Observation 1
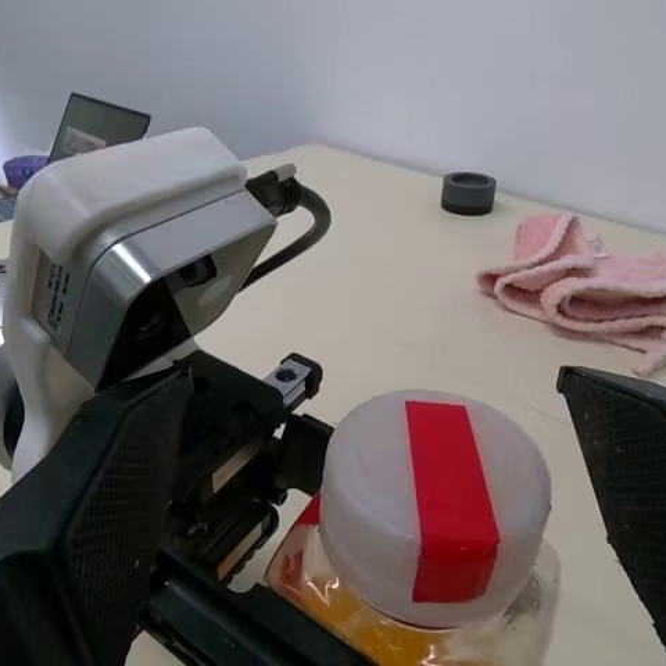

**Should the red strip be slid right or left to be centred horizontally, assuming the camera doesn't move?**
left

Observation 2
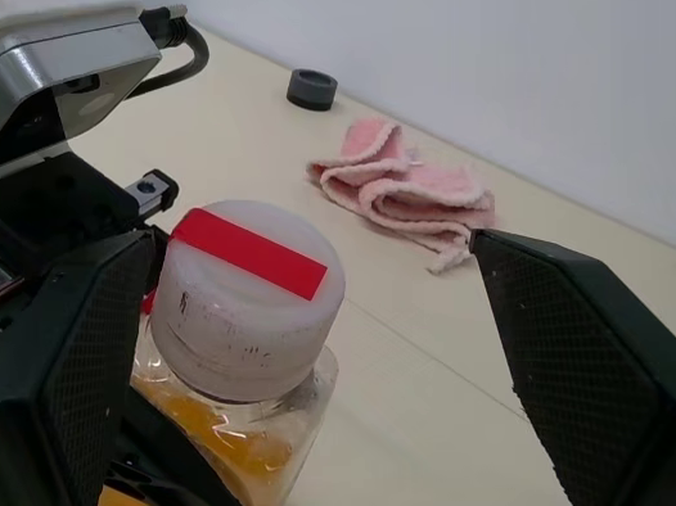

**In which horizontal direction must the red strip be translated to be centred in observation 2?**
right

